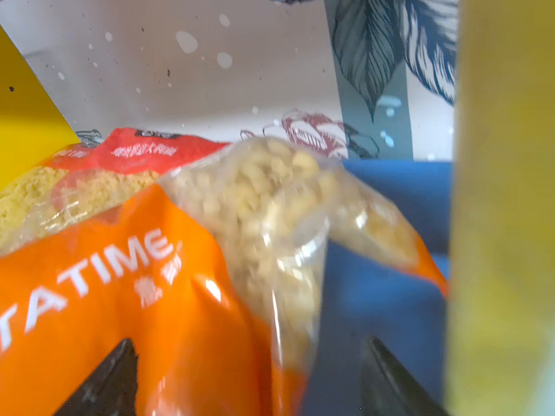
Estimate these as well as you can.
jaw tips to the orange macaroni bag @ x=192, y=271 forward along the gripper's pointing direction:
2.0 in
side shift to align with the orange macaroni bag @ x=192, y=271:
left: 1.0 in
